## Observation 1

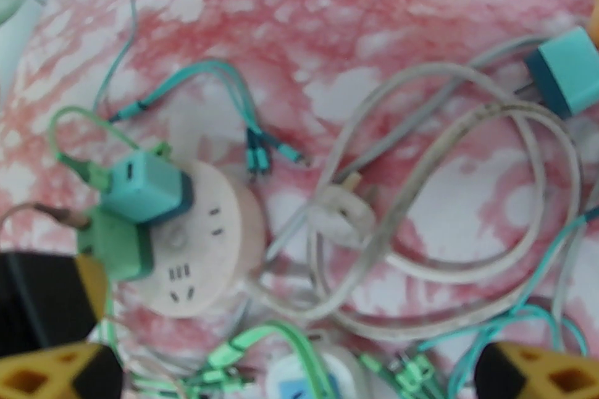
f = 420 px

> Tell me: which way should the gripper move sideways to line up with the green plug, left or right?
Left
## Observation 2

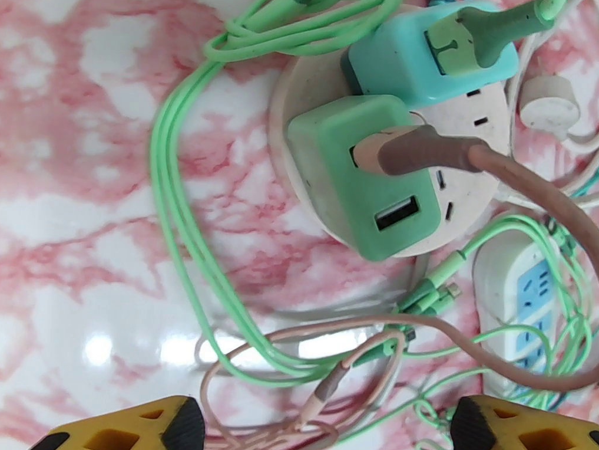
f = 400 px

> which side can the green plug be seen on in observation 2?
Right
